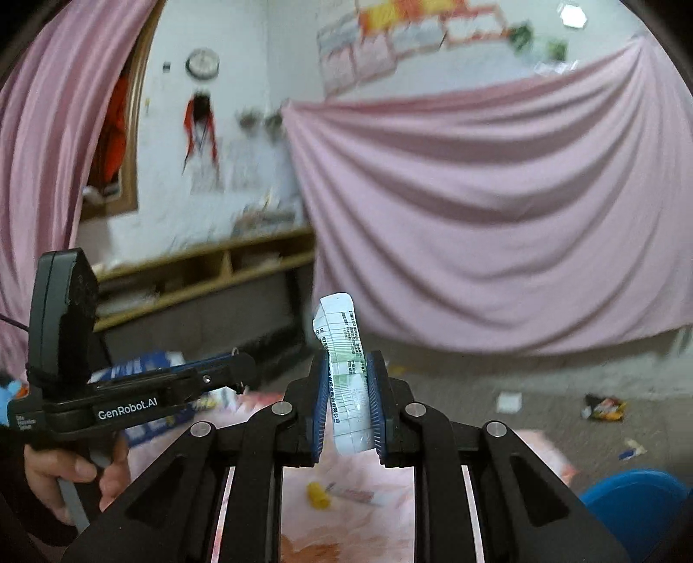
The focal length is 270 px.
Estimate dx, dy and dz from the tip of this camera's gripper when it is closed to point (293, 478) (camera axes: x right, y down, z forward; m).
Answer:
(-0.055, 0.165, 0.097)

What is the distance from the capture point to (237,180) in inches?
47.52

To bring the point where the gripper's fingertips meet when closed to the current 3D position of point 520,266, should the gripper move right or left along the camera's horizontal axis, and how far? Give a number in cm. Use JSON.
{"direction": "right", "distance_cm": 58.8}

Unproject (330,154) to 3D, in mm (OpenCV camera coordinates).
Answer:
(-57, -583, 1054)

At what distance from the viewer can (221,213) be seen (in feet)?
3.82

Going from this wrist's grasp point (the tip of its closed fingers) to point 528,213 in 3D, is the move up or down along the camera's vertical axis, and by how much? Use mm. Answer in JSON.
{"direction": "up", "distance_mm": 282}

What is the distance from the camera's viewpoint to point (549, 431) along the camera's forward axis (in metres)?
0.63

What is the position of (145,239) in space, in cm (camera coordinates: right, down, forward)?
(-83.3, -20.7, 87.9)

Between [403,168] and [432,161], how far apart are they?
118mm

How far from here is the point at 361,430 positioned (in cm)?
9.9

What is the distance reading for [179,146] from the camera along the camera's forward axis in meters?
0.93

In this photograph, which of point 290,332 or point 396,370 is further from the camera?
point 290,332

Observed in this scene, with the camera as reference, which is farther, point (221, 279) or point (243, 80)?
point (243, 80)

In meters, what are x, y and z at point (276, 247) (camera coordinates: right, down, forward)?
(-0.311, -0.191, 1.189)

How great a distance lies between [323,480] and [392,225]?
898 millimetres

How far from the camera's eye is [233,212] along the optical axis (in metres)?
1.22

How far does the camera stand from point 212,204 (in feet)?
3.68

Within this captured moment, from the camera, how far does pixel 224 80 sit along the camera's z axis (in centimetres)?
101.0

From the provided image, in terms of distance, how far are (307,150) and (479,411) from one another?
131.7 centimetres

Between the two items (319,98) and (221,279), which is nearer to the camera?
(221,279)

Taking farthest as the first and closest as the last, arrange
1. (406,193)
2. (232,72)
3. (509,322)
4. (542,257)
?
(232,72), (406,193), (509,322), (542,257)

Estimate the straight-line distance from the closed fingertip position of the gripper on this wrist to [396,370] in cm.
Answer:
117.9

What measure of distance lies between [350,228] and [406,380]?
0.71 m

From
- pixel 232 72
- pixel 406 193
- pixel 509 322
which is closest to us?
pixel 509 322

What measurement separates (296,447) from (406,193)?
986mm

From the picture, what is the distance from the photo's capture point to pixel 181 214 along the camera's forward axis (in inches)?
39.44

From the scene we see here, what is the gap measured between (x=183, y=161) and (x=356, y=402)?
4.266ft
